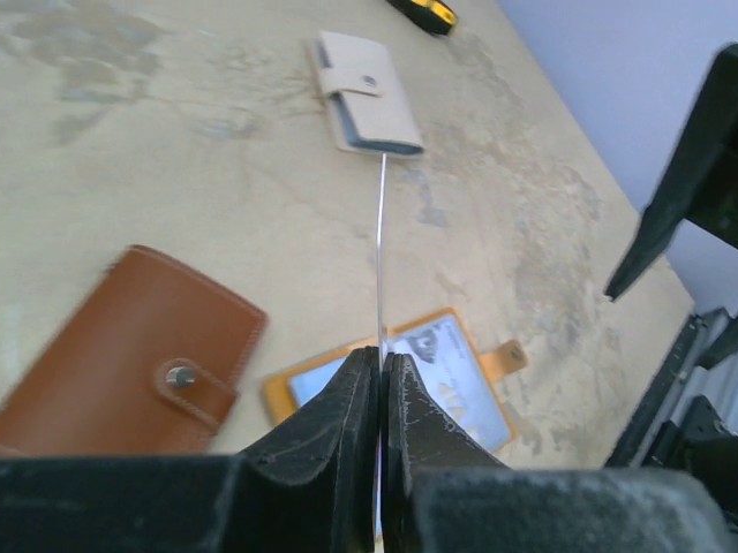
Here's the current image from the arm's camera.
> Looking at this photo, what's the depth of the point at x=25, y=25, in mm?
Estimated at 288 millimetres.
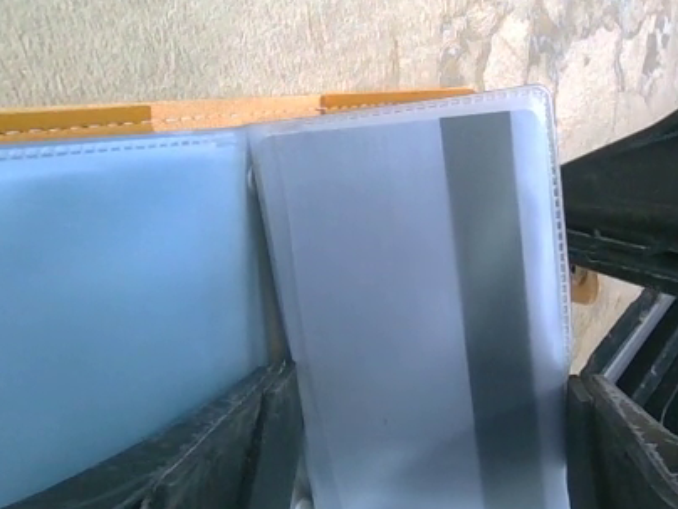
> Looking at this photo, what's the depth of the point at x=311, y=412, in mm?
Estimated at 146 millimetres.
